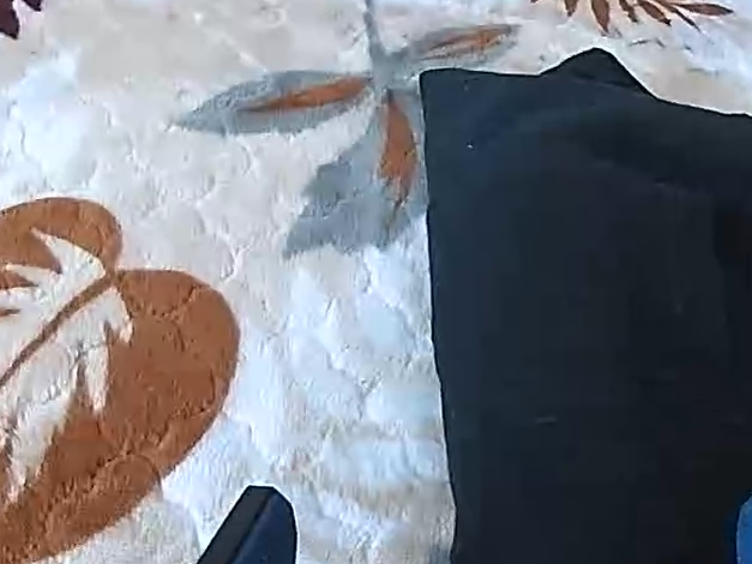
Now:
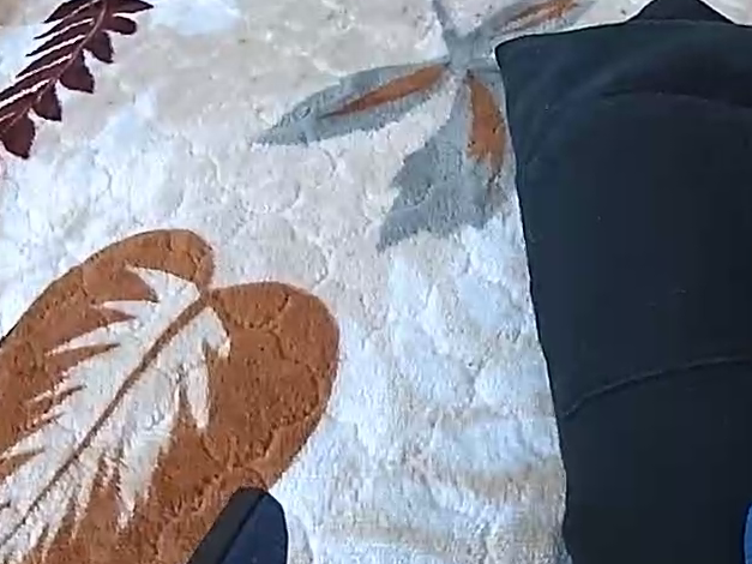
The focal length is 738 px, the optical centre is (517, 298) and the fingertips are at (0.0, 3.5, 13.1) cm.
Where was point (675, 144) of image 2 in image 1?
[593, 205]
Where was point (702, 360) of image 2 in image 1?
[594, 409]
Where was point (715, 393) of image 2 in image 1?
[606, 438]
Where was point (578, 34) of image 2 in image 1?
[509, 79]
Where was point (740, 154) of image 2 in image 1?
[652, 224]
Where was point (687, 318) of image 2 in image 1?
[585, 373]
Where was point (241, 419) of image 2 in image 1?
[138, 406]
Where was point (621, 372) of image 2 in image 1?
[518, 409]
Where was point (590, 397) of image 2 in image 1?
[487, 428]
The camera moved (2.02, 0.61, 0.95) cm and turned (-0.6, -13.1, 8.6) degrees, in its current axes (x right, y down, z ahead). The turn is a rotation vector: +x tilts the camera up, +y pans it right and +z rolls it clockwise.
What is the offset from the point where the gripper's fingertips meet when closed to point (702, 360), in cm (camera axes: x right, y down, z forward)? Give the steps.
In image 1: (594, 409)
Lens distortion: small
Without the rotation = (594, 409) rotated by (0.6, 13.1, -8.6) degrees = (787, 380)
Parallax in x = 787 - 702 = 85 px
Pixels from centre = 787 - 517 = 270 px
Depth = (focal length × move right - pixels from centre × move ahead) / parallax = (738 × 2.02 - 270 × 0.95) / 85 = (1490.76 - 256.5) / 85 = 1234.26 / 85 = 14.5 cm
Right of the camera = (x - centre x) × depth / focal length = (702 - 517) × 14.5 / 738 = 3.6 cm
Down from the camera = (y - centre y) × depth / focal length = (360 - 298) × 14.5 / 738 = 1.2 cm
From the fingertips = (right, down, depth) - fingertips = (3.6, 1.2, 14.5) - (0.0, 3.5, 13.1) = (3.6, -2.3, 1.4) cm
Between the fingers? no
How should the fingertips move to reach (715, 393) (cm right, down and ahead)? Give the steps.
In image 1: (606, 438)
Lens distortion: small
Without the rotation = (606, 438) rotated by (0.6, 13.1, -8.6) degrees = (805, 409)
Parallax in x = 805 - 715 = 90 px
Pixels from centre = 805 - 517 = 288 px
Depth = (focal length × move right - pixels from centre × move ahead) / parallax = (738 × 2.02 - 288 × 0.95) / 90 = (1490.76 - 273.6) / 90 = 1217.16 / 90 = 13.5 cm
Right of the camera ≈ 3.8 cm
Down from the camera ≈ 1.8 cm
From the fingertips = (right, down, depth) - fingertips = (3.8, 1.8, 13.5) - (0.0, 3.5, 13.1) = (3.8, -1.7, 0.4) cm
Between the fingers? maybe
